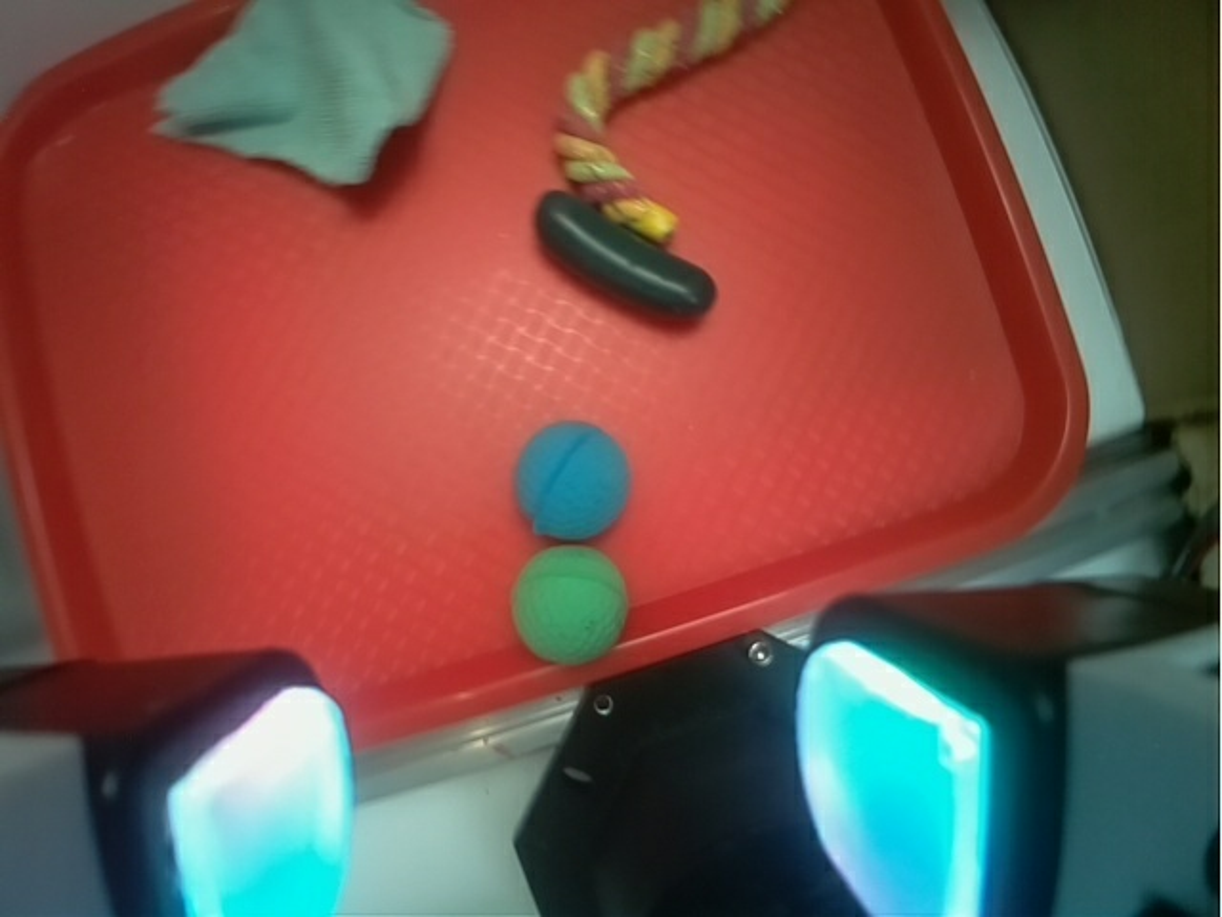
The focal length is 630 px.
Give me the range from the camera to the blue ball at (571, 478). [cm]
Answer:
20.6 cm
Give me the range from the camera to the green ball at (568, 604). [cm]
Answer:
20.2 cm
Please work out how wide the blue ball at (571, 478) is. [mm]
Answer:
38 mm
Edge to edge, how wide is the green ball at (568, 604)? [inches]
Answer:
1.5 in
